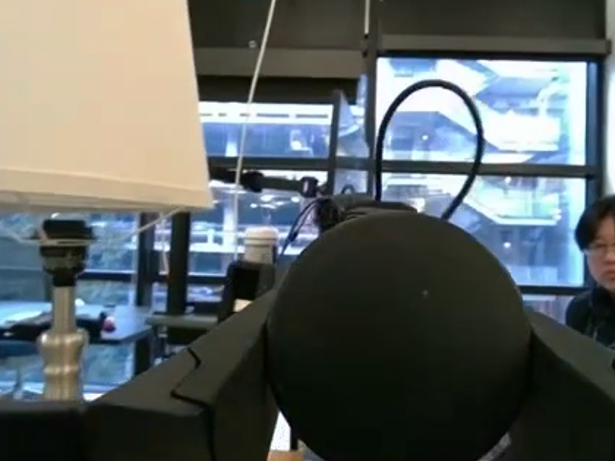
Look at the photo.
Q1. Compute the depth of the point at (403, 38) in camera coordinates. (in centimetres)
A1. 319.5

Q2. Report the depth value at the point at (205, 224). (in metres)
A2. 3.414

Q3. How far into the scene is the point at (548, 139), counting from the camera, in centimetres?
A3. 320.5

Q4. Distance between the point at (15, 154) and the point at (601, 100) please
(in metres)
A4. 3.634

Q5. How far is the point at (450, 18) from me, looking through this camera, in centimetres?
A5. 316.2

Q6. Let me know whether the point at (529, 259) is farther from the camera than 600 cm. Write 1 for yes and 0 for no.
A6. 0

